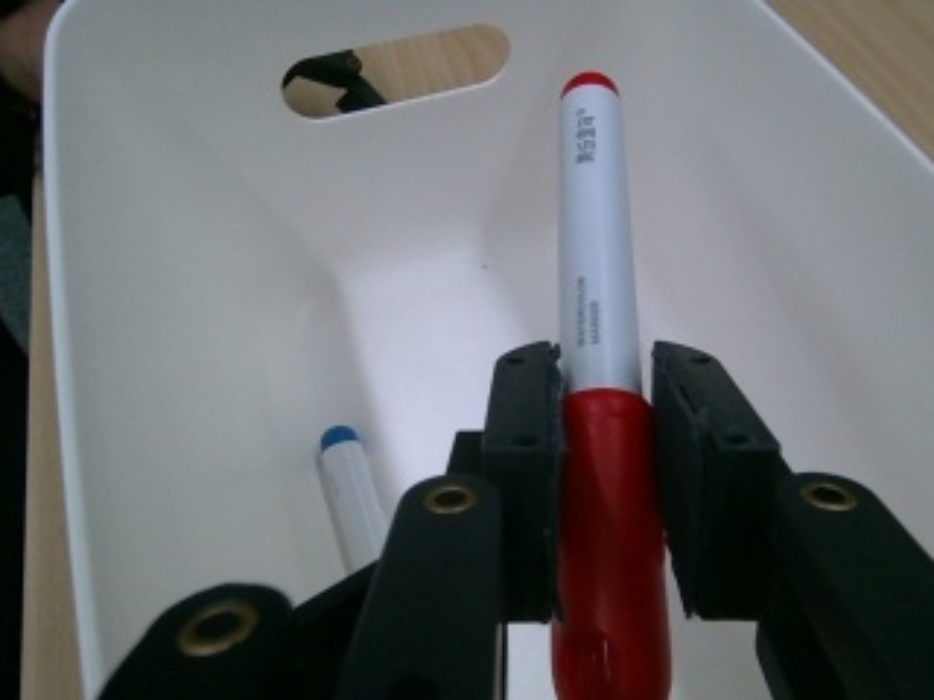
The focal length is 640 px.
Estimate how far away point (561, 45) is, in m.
0.237
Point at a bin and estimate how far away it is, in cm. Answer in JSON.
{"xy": [900, 293], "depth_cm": 16.4}
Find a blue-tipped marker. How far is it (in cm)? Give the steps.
Pixel: (348, 485)
Edges: (329, 503), (374, 490)
Span in pixels = sqrt((374 - 329)^2 + (503 - 490)^2) = 47 px
Real span: about 1.6 cm
Depth = focal length * real span / span in pixels = 640 * 1.6 / 47 = 21.8 cm
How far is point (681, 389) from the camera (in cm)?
9.0
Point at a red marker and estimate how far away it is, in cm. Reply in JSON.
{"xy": [596, 333], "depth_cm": 10.6}
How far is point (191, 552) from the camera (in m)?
0.126
